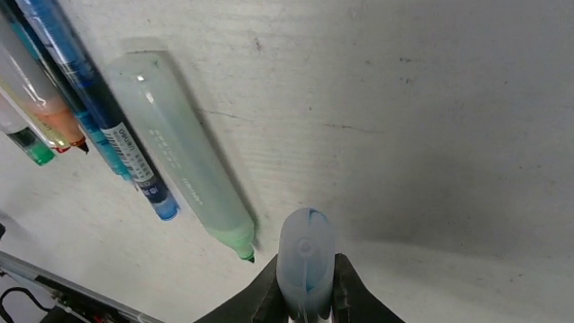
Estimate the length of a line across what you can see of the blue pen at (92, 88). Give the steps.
Real span ≈ 1.1 cm
Edge pixels: (79, 97), (103, 81)
Apparent span = sqrt((103 - 79)^2 + (97 - 81)^2) = 29 px
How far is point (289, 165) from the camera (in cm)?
14.1
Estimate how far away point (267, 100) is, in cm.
12.2
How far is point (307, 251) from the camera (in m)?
0.107
